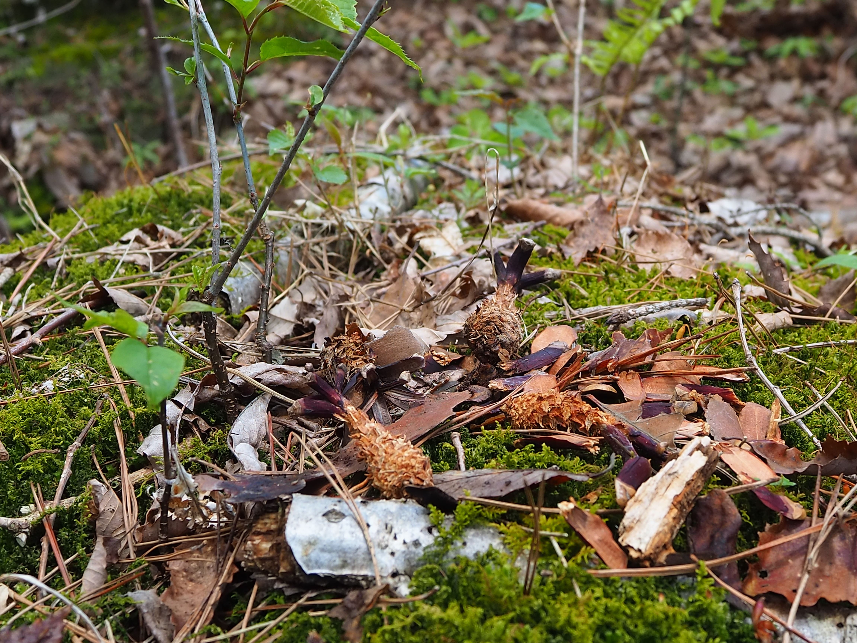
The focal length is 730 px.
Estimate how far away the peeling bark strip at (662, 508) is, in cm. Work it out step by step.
Edge pixels: (707, 436), (638, 562)
True size ≈ 6.2 cm
Size in the image = √((707 - 638)² + (562 - 436)²) = 144 px
Depth = focal length · true size / size in the image = 730 · 6.2 / 144 = 31.4 cm
